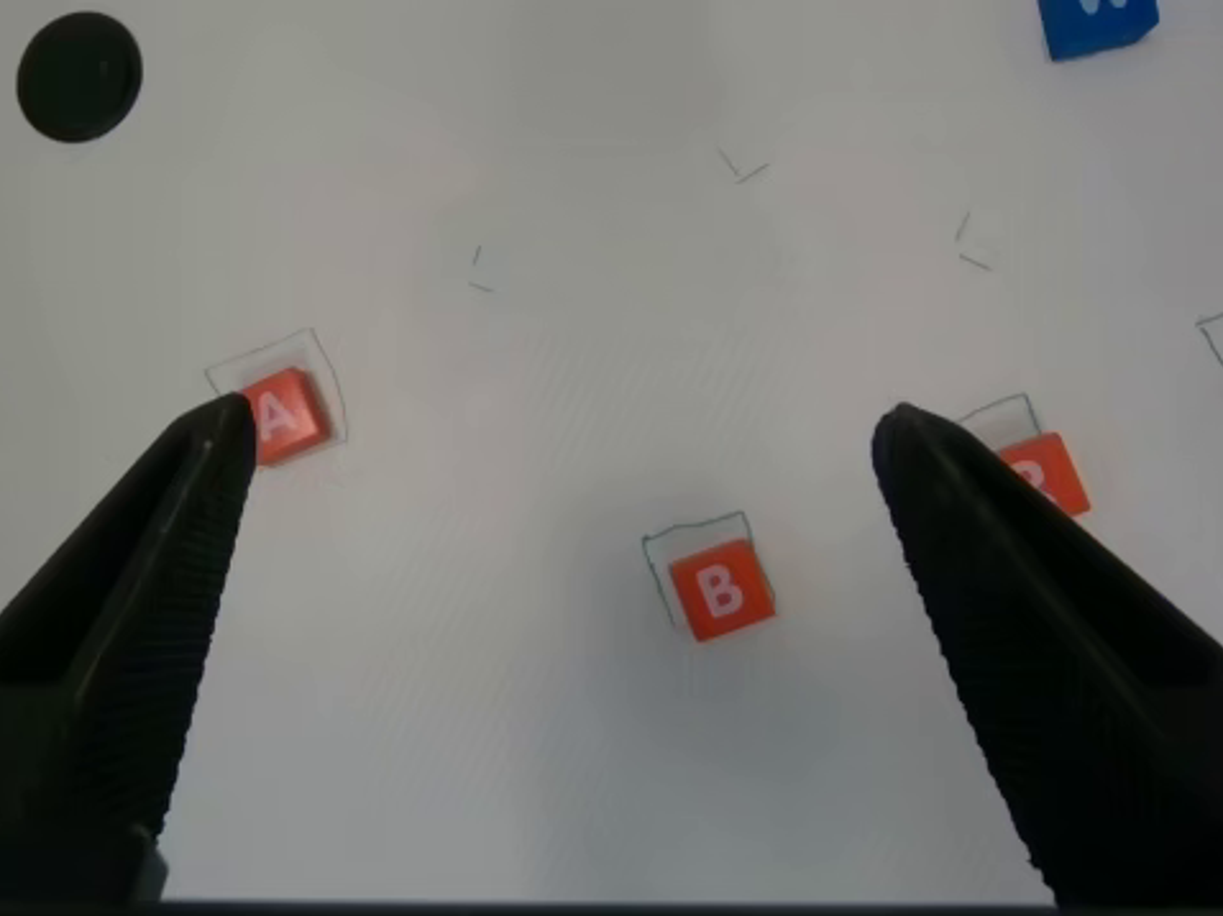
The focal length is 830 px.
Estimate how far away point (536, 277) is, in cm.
32.7
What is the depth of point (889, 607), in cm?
30.2
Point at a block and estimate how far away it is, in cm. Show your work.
Location: (722, 587)
Edge pixels: (682, 604), (764, 574)
Size in the image = √((764 − 682)² + (604 − 574)²) = 87 px
Physical size ≈ 3.1 cm
Depth = focal length × physical size ÷ size in the image = 830 × 3.1 ÷ 87 = 29.6 cm
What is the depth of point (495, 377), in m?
0.326
